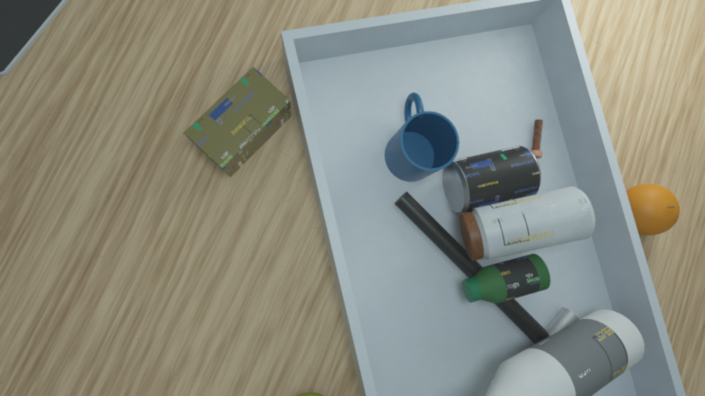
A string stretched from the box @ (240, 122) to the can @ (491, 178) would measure 32 cm.
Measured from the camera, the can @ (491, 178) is 53 cm away.
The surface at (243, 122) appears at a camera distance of 50 cm.
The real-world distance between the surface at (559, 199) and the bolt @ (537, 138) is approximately 15 cm.
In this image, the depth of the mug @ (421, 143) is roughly 59 cm.
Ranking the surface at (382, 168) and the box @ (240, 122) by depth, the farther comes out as the surface at (382, 168).
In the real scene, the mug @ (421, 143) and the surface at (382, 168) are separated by 7 cm, point to point.
